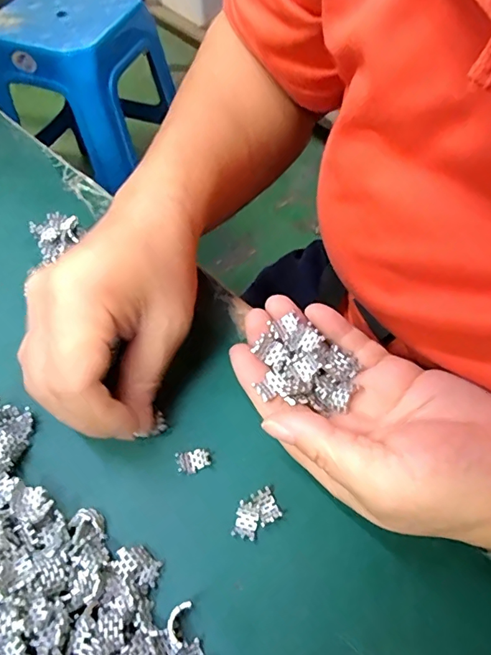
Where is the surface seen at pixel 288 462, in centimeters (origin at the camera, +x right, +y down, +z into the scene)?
(2.2, 6.8, 22.8)

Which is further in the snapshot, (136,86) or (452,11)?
(136,86)

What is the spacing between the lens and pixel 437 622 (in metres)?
0.187

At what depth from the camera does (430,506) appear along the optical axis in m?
0.161

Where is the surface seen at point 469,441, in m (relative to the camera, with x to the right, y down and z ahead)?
(0.083, 0.042, 0.169)

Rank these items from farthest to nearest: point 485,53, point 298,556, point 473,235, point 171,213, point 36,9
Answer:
point 36,9 > point 171,213 > point 298,556 > point 473,235 > point 485,53

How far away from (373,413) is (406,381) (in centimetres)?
2.2

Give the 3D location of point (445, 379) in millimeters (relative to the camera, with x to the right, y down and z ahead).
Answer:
(90, 24, 208)

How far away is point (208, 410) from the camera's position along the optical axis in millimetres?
248

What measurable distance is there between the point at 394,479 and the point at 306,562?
7.1cm

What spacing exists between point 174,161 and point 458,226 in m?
0.146

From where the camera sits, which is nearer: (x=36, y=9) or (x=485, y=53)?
(x=485, y=53)

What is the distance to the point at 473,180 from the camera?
177 millimetres

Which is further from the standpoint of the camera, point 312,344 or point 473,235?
point 312,344

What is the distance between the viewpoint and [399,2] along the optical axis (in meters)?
0.162

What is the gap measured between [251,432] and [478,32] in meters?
0.184

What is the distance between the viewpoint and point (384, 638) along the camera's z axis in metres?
0.185

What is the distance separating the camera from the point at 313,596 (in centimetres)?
19.5

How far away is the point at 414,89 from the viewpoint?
0.174 m

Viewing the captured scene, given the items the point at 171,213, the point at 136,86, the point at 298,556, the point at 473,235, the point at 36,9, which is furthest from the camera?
the point at 136,86

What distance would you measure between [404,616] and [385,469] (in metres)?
0.076

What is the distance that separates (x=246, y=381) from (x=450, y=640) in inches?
5.50

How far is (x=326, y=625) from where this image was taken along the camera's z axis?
0.620ft
